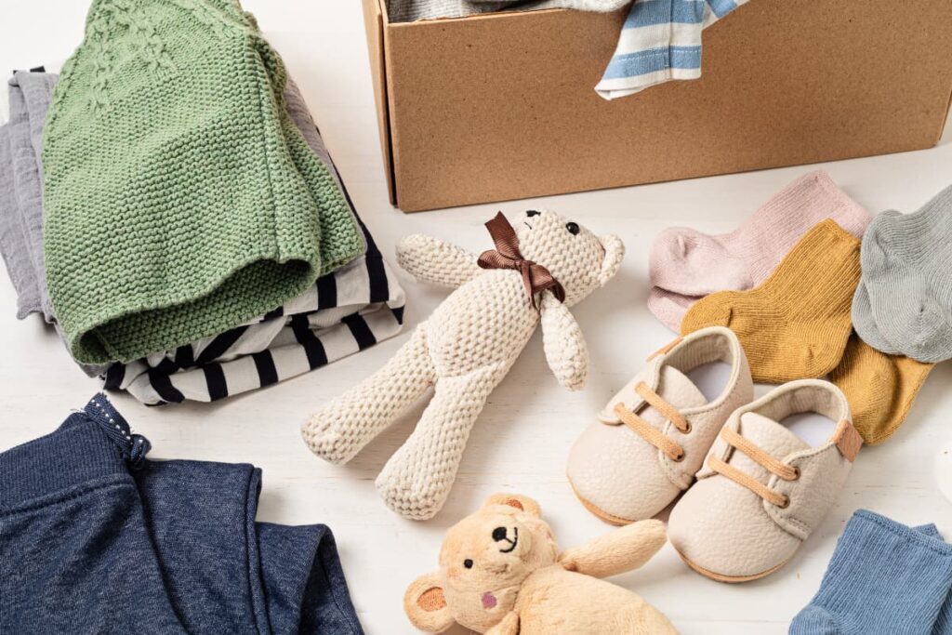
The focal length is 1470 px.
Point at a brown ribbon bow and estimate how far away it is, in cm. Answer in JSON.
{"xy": [517, 261], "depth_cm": 73.6}
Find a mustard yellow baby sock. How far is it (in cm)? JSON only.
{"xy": [793, 310], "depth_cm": 76.5}
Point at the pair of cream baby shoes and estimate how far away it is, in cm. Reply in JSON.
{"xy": [714, 458], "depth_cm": 68.2}
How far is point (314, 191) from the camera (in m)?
0.73
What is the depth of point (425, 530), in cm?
70.3
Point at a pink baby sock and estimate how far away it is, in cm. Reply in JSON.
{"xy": [744, 246], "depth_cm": 80.2}
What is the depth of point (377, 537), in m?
0.70
